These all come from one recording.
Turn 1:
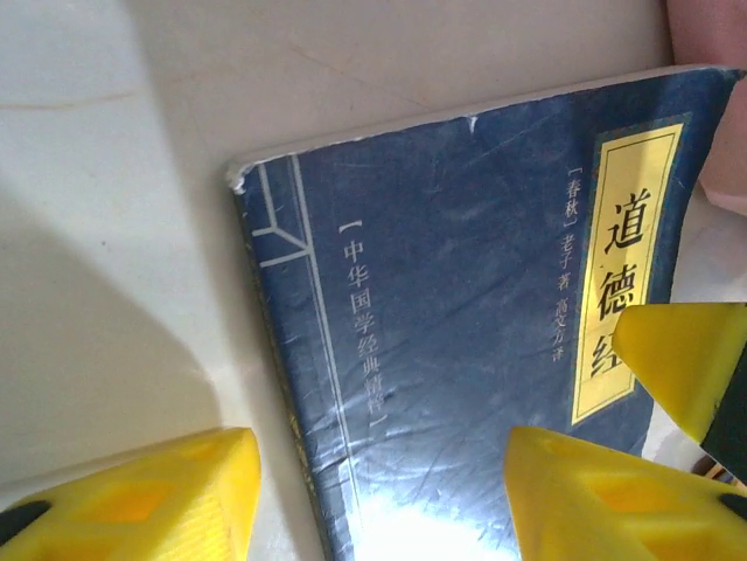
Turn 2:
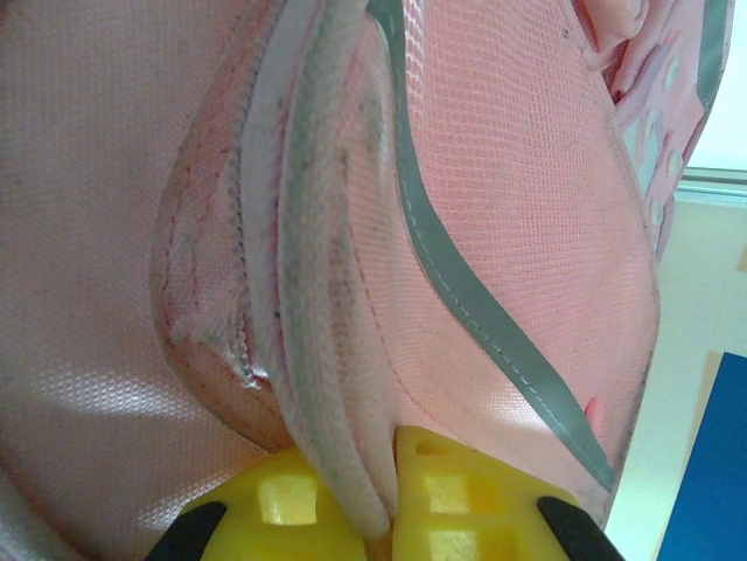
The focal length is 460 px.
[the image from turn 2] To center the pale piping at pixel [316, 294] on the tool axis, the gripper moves 1.0 cm left and 4.0 cm up.
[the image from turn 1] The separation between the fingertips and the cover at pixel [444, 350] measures 2.7 cm.
